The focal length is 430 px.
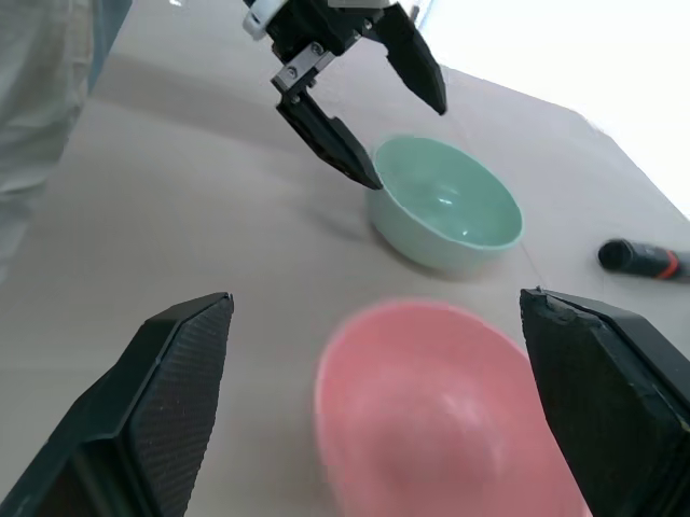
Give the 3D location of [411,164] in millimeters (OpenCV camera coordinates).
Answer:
(62, -80, 364)

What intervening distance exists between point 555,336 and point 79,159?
309 millimetres

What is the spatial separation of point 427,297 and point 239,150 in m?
0.190

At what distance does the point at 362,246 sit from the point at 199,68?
247 mm

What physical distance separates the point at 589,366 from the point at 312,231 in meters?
0.255

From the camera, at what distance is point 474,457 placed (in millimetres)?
237

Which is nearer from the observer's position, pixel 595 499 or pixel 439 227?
pixel 595 499

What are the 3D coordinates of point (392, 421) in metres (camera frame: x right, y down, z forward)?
(0.030, 0.090, 0.233)

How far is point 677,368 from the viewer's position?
0.062 meters

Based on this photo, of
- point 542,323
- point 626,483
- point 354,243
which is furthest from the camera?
point 354,243

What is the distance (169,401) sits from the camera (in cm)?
6.7

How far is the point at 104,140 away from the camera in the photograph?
0.304 m

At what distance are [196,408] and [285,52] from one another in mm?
231

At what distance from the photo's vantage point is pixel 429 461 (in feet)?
0.742

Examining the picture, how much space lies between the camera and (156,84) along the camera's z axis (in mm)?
370

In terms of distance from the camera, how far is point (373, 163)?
1.022ft

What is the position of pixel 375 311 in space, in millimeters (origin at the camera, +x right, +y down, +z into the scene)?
(20, 30, 235)

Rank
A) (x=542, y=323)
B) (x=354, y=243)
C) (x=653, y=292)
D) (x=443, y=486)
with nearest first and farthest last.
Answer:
(x=542, y=323) → (x=443, y=486) → (x=354, y=243) → (x=653, y=292)

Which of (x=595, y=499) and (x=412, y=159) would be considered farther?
(x=412, y=159)

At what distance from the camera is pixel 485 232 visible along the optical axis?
0.363 metres

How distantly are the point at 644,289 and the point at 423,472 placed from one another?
14.46 inches

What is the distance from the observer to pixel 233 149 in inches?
13.57

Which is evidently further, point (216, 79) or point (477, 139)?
point (477, 139)
